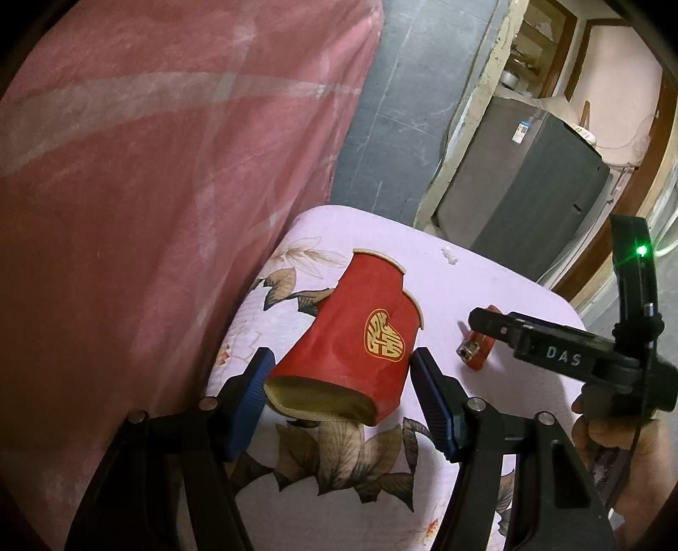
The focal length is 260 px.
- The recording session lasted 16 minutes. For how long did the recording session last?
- The recording session lasted 16 minutes.
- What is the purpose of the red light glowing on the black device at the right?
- The light is green, not red; its purpose is not evident.
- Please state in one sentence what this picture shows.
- The picture shows a black gripper positioned around red paper drinkware on a pale, leaf-patterned surface inside a room.
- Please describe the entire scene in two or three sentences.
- A black gripper reaches toward red paper drinkware bearing a gold emblem, which rests on a pale surface decorated with a leaf pattern. A small orange-red object lies nearby, and a hand holds a black device with a green light at the right. Reddish fabric hangs on the left, and a large grey cabinet-like appliance stands in the background.
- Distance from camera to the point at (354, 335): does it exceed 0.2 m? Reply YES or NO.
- NO
